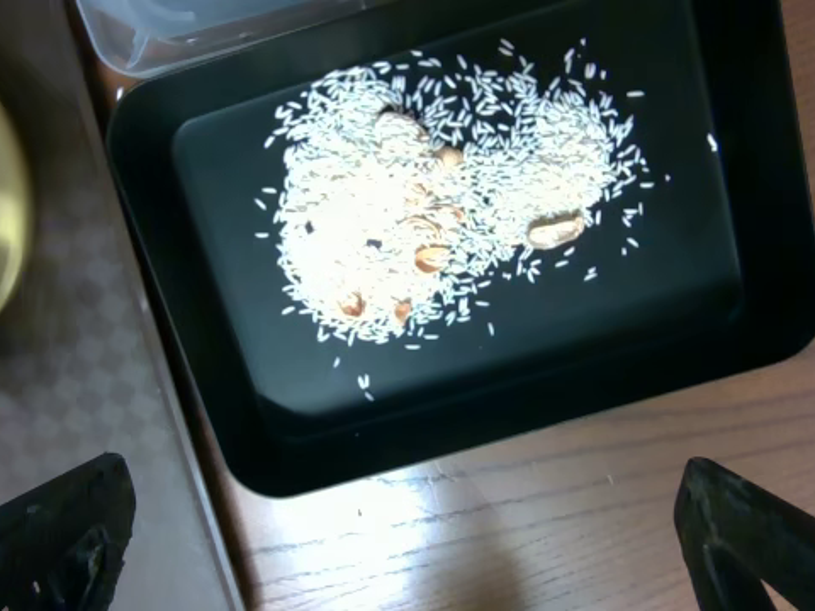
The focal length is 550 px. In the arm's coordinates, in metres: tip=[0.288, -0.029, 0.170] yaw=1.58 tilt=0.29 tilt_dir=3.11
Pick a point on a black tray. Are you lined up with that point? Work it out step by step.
Black tray: pixel (702, 308)
Spot straight below the gripper: (394, 324)
Offset right in the image ≈ 0.153 m
Offset up in the image ≈ 0.009 m
Image right, in the arm's axes = (cos(yaw), sin(yaw)) = (cos(1.58), sin(1.58)) = (-0.009, 1.000)
Image up, in the arm's axes = (-sin(yaw), cos(yaw)) = (-1.000, -0.009)
Move = offset right · image right + offset up · image up = 0.153 · (-0.009, 1.000) + 0.009 · (-1.000, -0.009) = (-0.010, 0.153) m
Target = tip + move = (0.288, -0.029) + (-0.010, 0.153) = (0.278, 0.124) m
Distance to move = √((-0.010)² + 0.153²) = 0.153 m
Lined up (within 0.02 m)? 0.153 ≥ 0.02, so no
